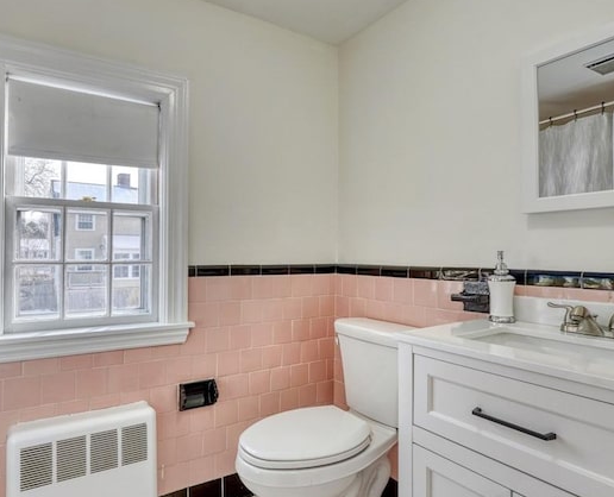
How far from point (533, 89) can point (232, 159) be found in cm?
128

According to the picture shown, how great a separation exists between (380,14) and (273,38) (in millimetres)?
546

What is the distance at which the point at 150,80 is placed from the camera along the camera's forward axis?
179cm

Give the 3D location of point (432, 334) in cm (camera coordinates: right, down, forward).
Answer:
(38, 26, 129)

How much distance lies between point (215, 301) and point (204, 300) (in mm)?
59

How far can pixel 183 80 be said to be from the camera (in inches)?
73.8

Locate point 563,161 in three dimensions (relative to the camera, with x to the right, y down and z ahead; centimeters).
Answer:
(83, -28, 138)

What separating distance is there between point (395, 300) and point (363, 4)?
1403 mm

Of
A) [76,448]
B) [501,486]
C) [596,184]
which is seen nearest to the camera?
[501,486]

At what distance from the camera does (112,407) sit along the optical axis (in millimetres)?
1708

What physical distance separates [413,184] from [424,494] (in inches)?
48.3

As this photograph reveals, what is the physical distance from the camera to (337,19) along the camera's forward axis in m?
2.11

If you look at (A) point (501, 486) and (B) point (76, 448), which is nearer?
(A) point (501, 486)

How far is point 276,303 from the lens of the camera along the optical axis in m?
2.15

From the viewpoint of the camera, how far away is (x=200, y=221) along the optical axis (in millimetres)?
1936

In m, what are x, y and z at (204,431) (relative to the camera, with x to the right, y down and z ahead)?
(-0.47, 0.83, 1.93)

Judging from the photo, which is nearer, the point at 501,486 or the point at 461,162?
the point at 501,486

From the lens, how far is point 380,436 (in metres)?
1.67

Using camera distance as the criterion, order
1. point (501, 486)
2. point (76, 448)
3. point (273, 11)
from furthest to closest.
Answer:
point (273, 11) → point (76, 448) → point (501, 486)

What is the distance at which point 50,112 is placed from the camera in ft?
5.39

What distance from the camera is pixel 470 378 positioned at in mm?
1116

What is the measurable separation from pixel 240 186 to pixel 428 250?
36.7 inches

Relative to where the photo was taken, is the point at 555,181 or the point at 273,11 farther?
the point at 273,11
